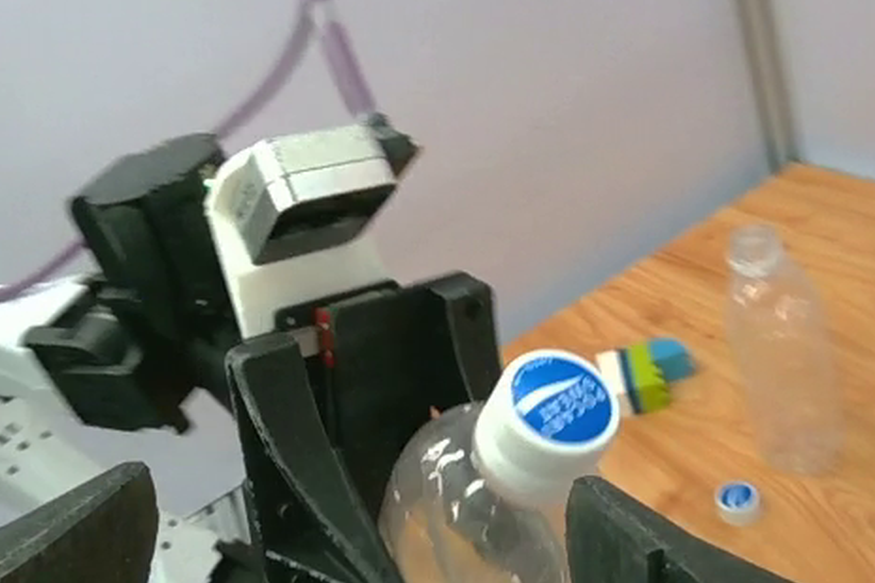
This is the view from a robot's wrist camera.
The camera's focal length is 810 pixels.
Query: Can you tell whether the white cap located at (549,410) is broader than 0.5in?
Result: Yes
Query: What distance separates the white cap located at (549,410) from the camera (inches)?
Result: Maybe 7.6in.
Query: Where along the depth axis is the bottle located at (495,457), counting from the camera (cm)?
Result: Looks like 20.1cm.
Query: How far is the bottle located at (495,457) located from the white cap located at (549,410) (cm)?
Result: Somewhere around 1.9cm.
